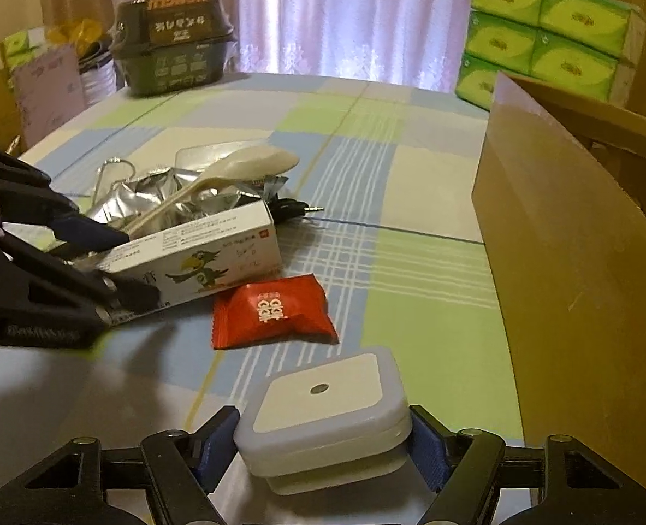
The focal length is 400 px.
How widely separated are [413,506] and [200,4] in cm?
68.7

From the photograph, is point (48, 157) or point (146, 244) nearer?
point (146, 244)

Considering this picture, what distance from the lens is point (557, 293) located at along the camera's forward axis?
169 mm

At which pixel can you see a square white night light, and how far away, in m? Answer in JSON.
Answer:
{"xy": [323, 412], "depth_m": 0.112}

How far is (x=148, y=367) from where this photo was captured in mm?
206

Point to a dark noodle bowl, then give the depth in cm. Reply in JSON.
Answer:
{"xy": [175, 40], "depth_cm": 54.2}

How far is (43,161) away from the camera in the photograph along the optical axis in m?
0.428

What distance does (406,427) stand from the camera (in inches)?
4.22

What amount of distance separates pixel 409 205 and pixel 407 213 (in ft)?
0.050

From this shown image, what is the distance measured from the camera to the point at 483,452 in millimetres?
79

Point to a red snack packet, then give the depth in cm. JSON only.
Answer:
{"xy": [273, 312], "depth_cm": 22.0}

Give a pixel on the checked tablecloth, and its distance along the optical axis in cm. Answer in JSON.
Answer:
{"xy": [376, 117], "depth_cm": 52.3}

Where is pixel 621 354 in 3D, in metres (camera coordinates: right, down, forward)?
(0.102, 0.028, 0.110)

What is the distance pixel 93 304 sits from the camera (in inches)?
5.87

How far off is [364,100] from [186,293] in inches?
18.03

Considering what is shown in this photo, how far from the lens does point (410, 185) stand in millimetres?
376

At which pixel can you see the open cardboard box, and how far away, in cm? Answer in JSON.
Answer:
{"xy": [594, 308], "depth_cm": 13.3}

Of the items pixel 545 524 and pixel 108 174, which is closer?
pixel 545 524

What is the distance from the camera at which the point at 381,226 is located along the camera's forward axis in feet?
1.051

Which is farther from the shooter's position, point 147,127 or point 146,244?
point 147,127

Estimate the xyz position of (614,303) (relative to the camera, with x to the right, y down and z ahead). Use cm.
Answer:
(10.4, 1.1, 11.9)

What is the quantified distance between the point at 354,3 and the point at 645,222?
149.5 centimetres
